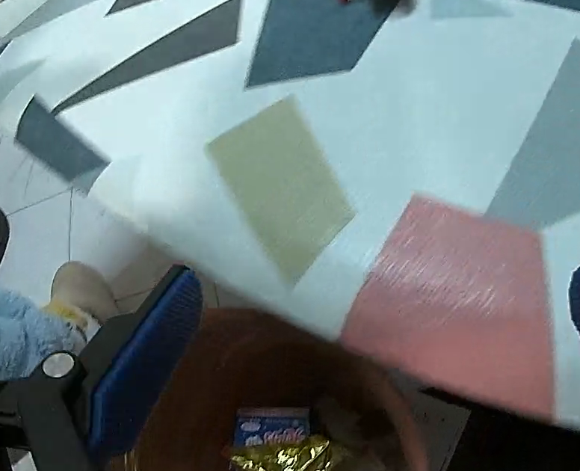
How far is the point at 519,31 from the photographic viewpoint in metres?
0.22

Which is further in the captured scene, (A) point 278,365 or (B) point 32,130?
(A) point 278,365

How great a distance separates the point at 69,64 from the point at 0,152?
1.03 metres

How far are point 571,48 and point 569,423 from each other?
0.20 m

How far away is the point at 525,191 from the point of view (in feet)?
0.57

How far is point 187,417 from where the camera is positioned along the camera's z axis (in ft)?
1.50

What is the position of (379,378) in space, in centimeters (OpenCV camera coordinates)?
(5.7, 10.0, 30.5)

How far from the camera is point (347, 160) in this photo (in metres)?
0.20

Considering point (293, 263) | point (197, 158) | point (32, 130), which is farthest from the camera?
point (32, 130)

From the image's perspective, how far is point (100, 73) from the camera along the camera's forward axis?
0.29m

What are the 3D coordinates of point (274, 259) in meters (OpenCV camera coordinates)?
(-0.007, 0.010, 0.192)

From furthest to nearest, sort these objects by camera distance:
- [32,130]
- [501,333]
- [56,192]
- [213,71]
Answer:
[56,192], [32,130], [213,71], [501,333]

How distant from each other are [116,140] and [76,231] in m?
0.74

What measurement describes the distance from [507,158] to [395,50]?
93mm

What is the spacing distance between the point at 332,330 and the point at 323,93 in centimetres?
12.0

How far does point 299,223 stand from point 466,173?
0.244 ft

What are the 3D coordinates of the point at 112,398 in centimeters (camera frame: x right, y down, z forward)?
(-3.3, 3.1, 7.7)

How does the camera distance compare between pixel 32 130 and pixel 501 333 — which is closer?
pixel 501 333

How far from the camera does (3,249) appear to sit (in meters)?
0.91

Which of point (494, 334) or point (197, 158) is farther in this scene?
point (197, 158)

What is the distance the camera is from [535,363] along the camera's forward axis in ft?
0.47

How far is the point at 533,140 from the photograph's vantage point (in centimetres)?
18.4

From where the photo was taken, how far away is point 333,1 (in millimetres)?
271
